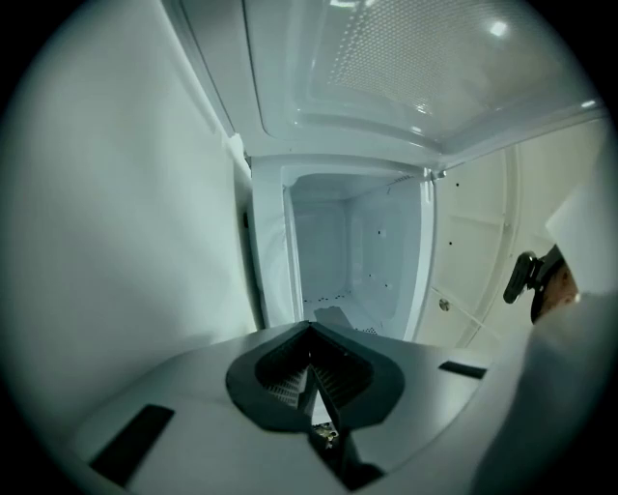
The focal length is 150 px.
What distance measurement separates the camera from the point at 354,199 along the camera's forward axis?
0.341m

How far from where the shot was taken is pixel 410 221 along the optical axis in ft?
0.593

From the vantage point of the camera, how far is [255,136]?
87 mm

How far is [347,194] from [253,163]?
26.6 cm

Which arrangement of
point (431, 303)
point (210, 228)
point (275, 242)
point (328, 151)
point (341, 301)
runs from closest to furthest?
point (210, 228)
point (328, 151)
point (275, 242)
point (431, 303)
point (341, 301)

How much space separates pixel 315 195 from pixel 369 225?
0.152m

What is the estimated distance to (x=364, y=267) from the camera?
0.376 metres

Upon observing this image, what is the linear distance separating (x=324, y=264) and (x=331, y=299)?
0.102 metres

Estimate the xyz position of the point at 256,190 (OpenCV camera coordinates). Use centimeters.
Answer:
(-5.1, -5.5, 13.1)

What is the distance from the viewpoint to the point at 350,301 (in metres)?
0.381

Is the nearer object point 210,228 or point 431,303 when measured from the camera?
point 210,228

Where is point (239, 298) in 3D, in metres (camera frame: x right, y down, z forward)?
(-0.068, 0.049, 0.130)

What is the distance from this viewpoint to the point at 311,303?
1.294 feet

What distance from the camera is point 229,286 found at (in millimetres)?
113

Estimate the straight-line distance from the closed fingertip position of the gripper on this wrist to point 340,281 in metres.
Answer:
0.338

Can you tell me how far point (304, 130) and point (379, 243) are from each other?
27.3 cm

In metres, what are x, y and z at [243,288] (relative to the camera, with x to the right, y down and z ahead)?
(-0.069, 0.042, 0.143)

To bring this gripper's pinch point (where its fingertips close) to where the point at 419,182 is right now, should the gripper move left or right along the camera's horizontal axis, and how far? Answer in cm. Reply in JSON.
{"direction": "right", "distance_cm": 13.5}

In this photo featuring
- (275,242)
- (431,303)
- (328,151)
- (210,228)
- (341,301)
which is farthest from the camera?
(341,301)

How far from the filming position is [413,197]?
167mm

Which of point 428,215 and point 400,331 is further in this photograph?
point 400,331

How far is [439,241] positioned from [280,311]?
0.746 ft

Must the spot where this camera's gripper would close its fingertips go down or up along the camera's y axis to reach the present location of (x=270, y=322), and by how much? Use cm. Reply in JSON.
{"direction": "down", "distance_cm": 3.3}

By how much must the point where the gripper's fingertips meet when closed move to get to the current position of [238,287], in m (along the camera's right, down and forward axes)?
(-0.077, -0.015, 0.020)

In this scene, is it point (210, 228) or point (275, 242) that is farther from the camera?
point (275, 242)

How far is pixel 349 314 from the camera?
1.094 feet

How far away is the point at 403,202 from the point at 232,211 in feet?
0.740
